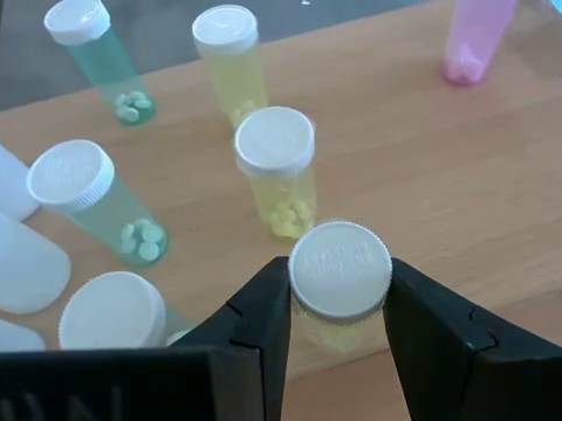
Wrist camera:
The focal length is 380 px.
**Question:** Discarding the one that sits higher in the picture, which of the yellow bottle at (224, 28) or the white cap at (338, 261) is kept?
**Answer:** The white cap

**Question:** Approaching the white cap at (338, 261) to sweep it over to the yellow bottle at (224, 28): come at it from the left or right, in camera terms?
**Answer:** Right

**Question:** Which of the yellow bottle at (224, 28) or the white cap at (338, 261) would a ball rolled straight from the camera at constant speed take longer to hit, if aimed at each in turn?
**Answer:** The yellow bottle

**Question:** For a vector drawn from the pink bottle at (481, 18) to the small bottle at (79, 19) in image coordinates, does its horizontal component point left or right?
**Answer:** Left

**Question:** If you slide a card upward over the picture from the bottom, which of the white cap at (338, 261) or the yellow bottle at (224, 28) disappears later?
**Answer:** The yellow bottle

**Question:** If every pixel's x is replaced by image width minus x, does the small bottle at (79, 19) then sit to the right or left of the pink bottle at (481, 18)?
**Answer:** Right

